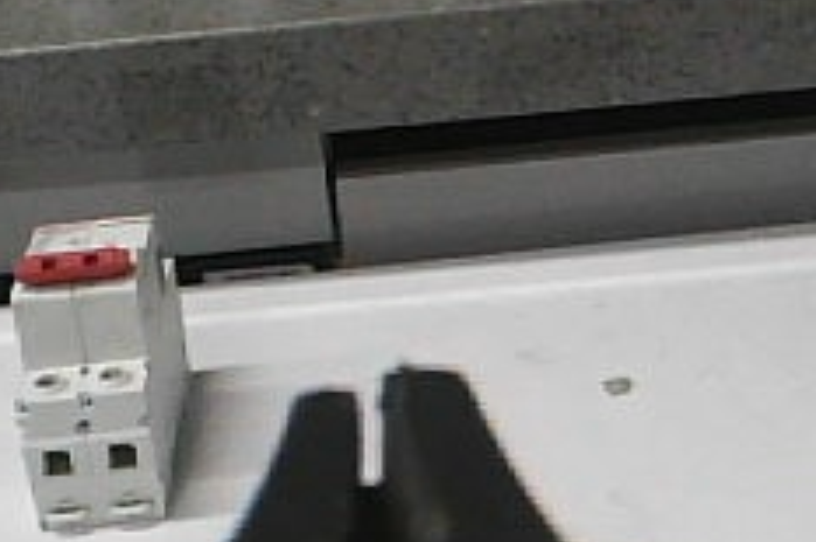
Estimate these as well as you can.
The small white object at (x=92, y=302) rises 3 in from the tabletop.
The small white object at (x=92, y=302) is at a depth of 18 in.
